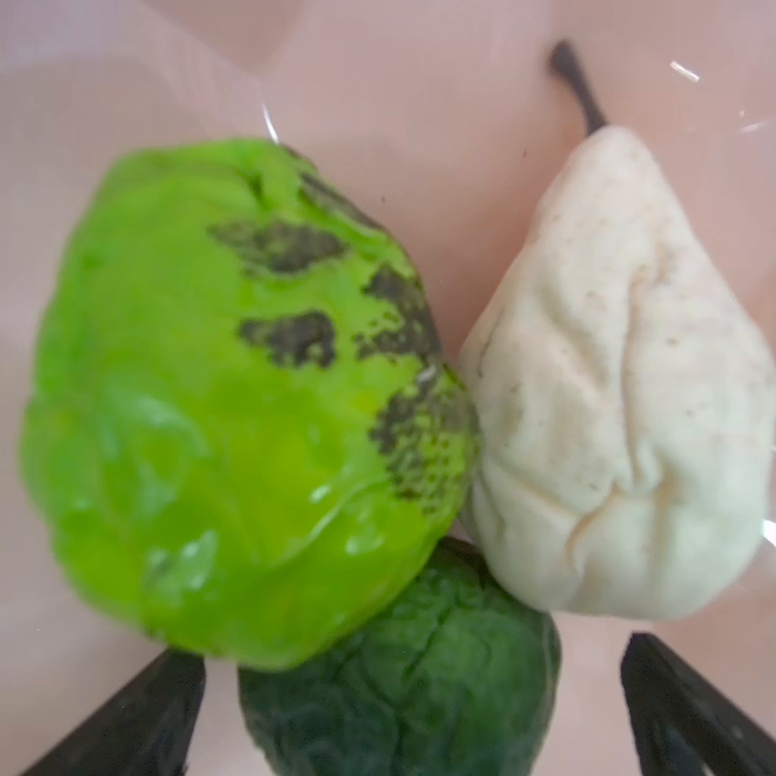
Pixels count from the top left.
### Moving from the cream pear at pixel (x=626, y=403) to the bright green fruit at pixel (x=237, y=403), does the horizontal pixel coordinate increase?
No.

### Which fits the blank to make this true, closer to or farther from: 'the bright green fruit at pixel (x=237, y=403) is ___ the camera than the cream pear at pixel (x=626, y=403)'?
Closer to.

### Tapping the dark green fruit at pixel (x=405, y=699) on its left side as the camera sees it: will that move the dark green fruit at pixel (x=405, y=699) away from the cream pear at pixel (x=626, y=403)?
No.

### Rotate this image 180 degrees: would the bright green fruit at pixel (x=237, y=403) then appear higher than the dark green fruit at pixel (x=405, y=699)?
No.

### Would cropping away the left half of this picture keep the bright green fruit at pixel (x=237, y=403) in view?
No.

